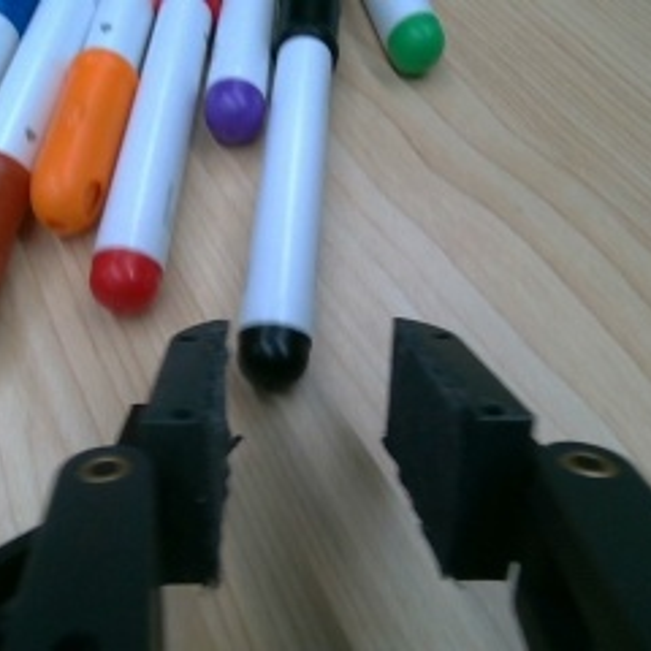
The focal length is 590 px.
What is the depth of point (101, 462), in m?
0.067
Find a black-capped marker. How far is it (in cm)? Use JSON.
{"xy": [283, 256], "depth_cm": 12.0}
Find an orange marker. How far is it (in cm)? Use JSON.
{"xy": [82, 145], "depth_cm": 13.1}
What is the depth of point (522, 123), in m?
0.158
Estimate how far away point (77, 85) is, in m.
0.138
